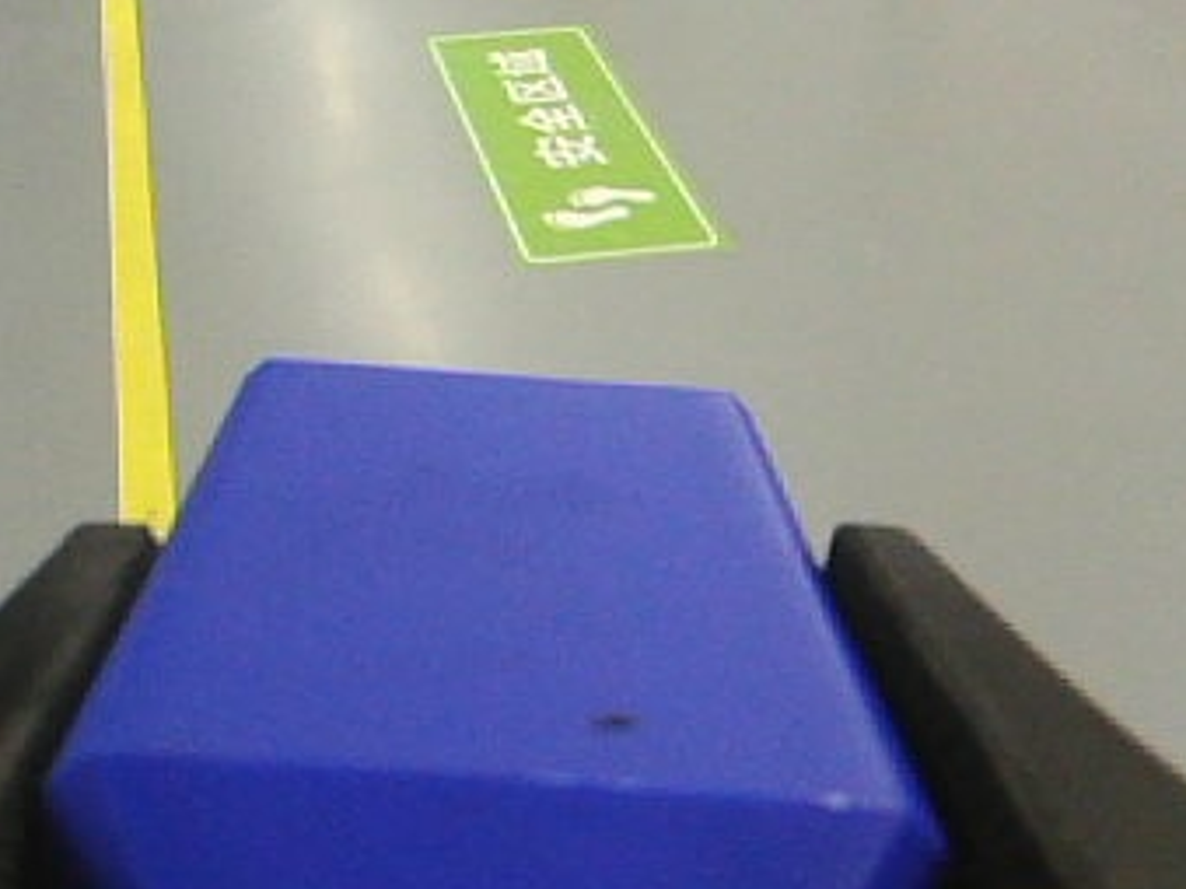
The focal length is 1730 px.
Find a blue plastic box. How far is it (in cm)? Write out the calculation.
Pixel: (481, 792)
Edges: (68, 740), (893, 740)
Size in pixels = 893 - 68 = 825 px
Real size ≈ 4.5 cm
Depth = focal length × real size / size in pixels = 1730 × 4.5 / 825 = 9.4 cm
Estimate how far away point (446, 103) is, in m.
2.596
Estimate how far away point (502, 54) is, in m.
2.772
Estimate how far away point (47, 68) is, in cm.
268.4
